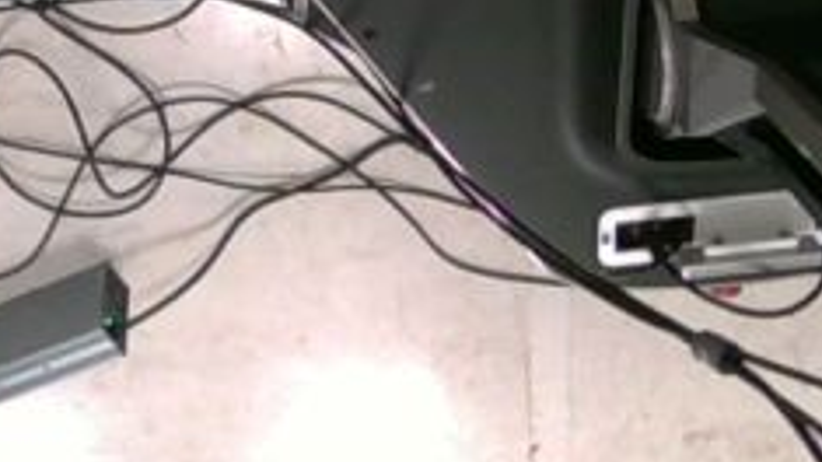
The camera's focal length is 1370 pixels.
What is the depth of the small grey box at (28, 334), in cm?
156.6
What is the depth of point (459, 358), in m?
1.62
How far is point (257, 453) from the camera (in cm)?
170.6
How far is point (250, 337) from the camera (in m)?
1.59
